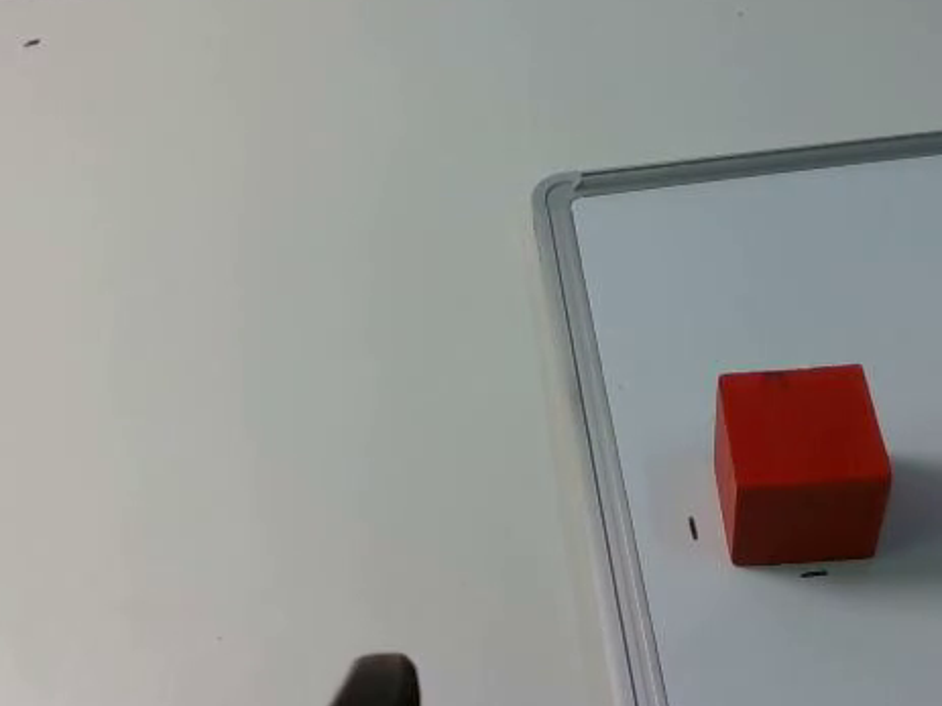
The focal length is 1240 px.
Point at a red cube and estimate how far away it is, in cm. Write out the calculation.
Pixel: (804, 471)
Opposite edges: (796, 371), (809, 560)
Size in the image = sqrt((809 - 796)**2 + (560 - 371)**2) = 189 px
Physical size ~ 6.7 cm
Distance = focal length * physical size / size in the image = 1240 * 6.7 / 189 = 44.0 cm
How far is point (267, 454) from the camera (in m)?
0.507
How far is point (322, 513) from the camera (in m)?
0.484
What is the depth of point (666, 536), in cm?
46.1
